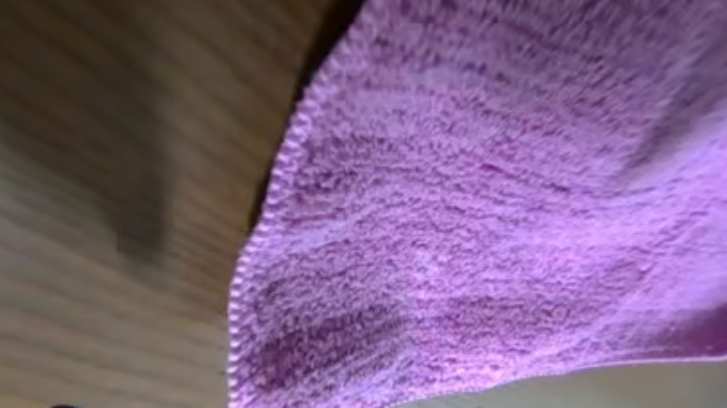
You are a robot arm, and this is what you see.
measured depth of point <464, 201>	123 mm.
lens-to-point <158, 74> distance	86 mm.
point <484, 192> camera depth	123 mm.
